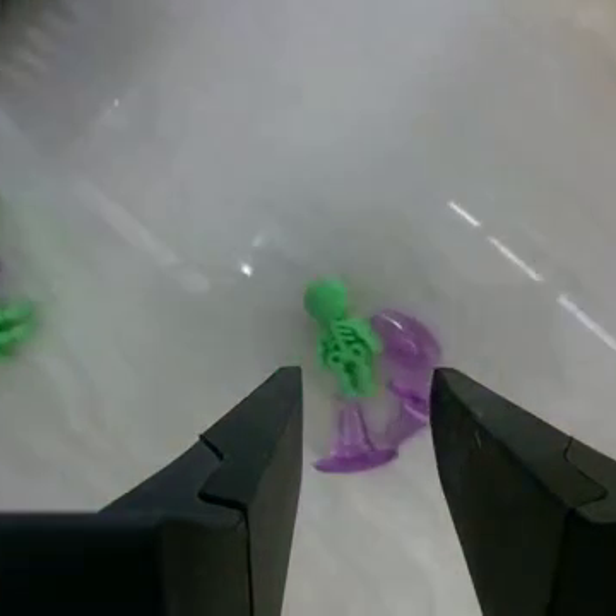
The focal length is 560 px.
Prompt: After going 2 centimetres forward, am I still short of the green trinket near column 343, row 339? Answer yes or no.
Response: yes

